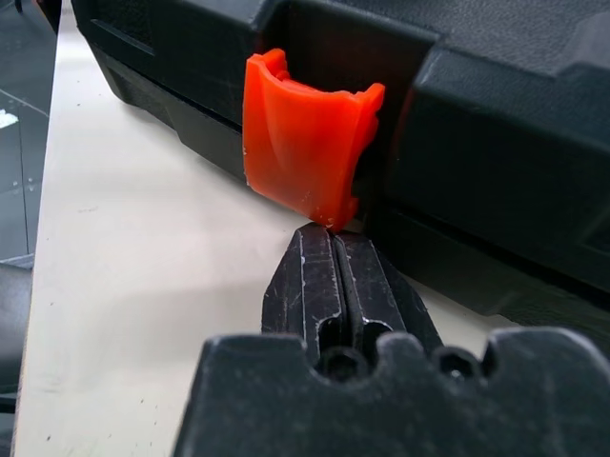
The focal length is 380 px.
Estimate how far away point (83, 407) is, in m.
0.083
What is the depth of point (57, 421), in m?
0.081
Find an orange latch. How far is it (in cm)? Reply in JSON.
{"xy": [305, 143], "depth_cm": 7.2}
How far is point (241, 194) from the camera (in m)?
0.124
